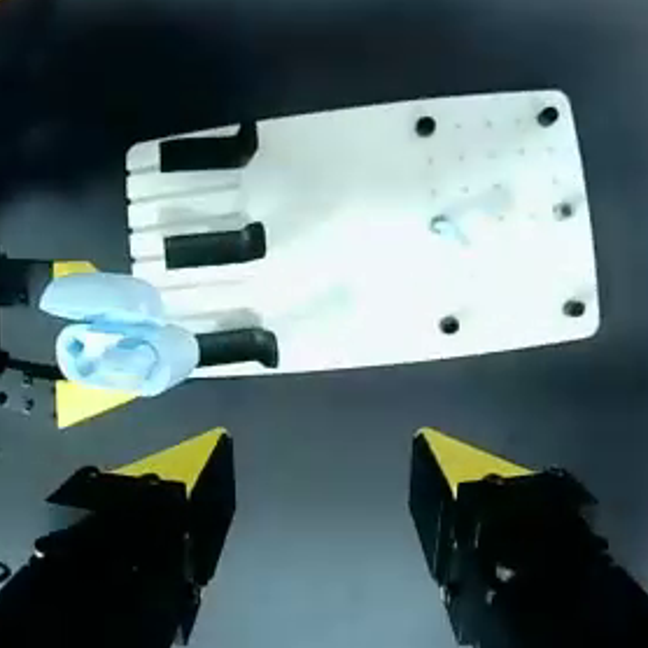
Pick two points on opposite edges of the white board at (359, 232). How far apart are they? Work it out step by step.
Actual size ≈ 15.7 cm
Opposite edges: (346, 111), (375, 364)
Size in the image = √((375 - 346)² + (364 - 111)²) = 255 px
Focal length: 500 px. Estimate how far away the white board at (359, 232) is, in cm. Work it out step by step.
Distance from the camera = focal length × actual size / size in the image = 500 × 15.7 / 255 = 30.8 cm
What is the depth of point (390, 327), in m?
0.294
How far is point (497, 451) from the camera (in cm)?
29.1
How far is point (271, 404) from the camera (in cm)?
30.6
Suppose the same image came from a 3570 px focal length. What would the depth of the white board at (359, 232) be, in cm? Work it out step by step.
Distance from the camera = focal length × actual size / size in the image = 3570 × 15.7 / 255 = 219.8 cm
